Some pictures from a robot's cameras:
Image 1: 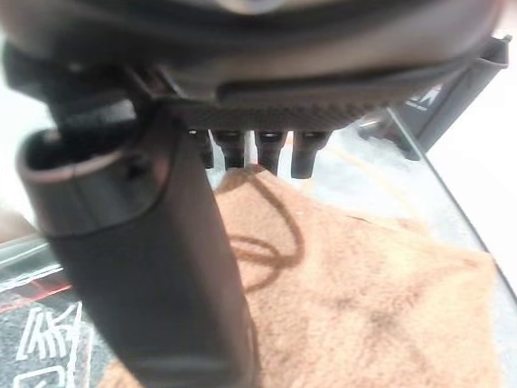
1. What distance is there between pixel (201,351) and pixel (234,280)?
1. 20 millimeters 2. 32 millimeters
1
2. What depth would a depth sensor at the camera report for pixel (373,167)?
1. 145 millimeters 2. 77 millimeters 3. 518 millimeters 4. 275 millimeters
4
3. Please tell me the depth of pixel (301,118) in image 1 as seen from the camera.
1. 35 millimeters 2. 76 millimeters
2
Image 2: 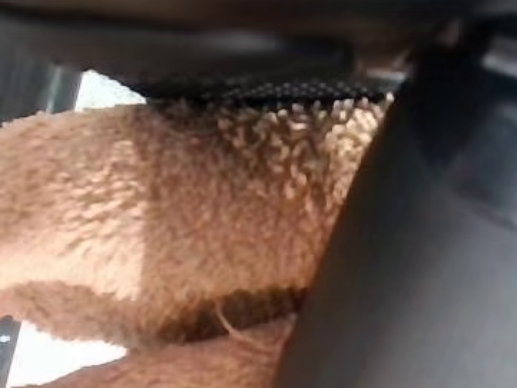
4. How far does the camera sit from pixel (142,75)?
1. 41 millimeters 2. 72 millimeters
2
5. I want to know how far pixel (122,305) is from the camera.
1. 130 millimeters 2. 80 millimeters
2
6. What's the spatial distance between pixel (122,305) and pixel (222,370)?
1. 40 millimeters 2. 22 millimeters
2
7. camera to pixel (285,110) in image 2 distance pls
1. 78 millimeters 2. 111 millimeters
1
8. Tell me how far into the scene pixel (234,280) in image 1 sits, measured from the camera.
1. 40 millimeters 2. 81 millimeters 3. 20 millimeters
2
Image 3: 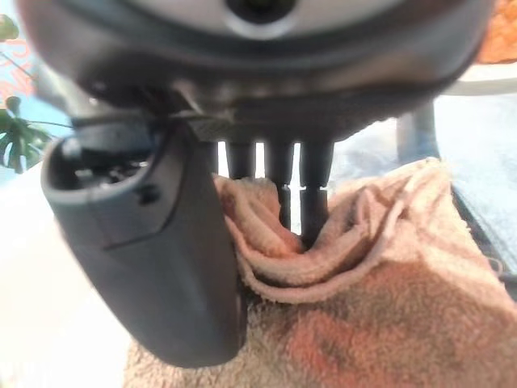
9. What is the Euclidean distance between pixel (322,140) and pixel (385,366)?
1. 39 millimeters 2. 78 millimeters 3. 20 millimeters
2
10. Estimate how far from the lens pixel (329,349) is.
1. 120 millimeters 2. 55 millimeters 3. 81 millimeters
3
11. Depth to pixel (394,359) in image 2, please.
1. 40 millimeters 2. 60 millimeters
2
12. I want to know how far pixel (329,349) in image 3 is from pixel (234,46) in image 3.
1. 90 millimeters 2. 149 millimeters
1
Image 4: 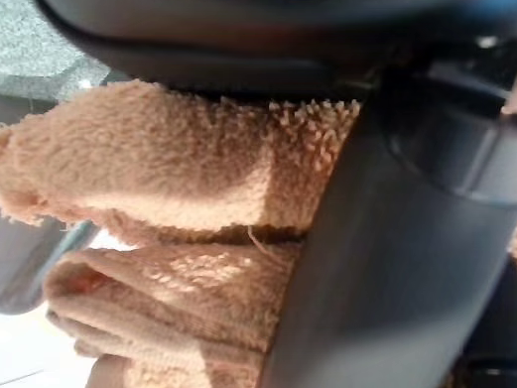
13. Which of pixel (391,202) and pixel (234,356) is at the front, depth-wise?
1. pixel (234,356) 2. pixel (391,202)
2
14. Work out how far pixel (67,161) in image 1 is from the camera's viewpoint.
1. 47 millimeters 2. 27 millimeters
1
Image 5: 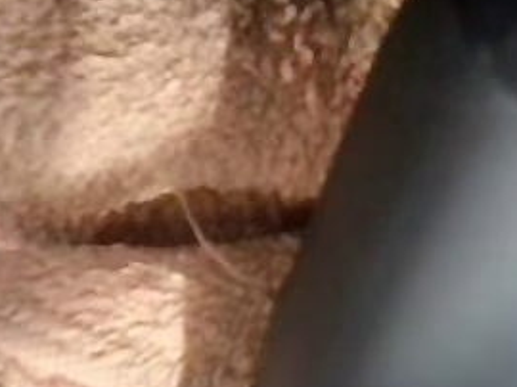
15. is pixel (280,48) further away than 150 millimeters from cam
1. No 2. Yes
1
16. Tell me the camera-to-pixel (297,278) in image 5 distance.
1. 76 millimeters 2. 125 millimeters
1
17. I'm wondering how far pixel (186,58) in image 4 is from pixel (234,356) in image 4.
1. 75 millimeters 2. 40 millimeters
1
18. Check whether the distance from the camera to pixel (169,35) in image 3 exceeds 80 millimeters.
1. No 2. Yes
1
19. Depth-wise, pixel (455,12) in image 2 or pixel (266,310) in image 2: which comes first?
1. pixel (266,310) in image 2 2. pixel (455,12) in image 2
2
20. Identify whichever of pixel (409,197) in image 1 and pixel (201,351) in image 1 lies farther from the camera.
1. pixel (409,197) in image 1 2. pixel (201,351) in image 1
1
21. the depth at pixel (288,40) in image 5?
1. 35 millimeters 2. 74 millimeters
2
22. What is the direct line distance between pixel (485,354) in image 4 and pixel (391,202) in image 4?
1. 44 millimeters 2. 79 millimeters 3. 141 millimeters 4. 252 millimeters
1
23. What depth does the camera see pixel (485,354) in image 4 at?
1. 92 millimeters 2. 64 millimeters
2
